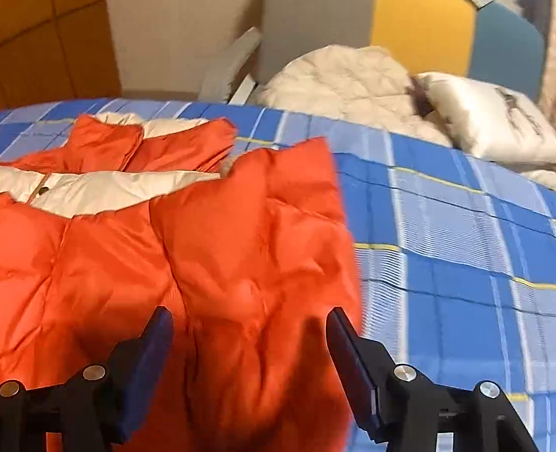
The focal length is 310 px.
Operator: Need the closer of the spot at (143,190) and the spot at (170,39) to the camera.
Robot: The spot at (143,190).
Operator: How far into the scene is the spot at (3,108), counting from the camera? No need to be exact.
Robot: 785 millimeters.
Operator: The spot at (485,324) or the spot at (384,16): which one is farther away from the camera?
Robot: The spot at (384,16).
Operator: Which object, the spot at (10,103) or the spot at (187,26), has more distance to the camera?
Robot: The spot at (187,26).
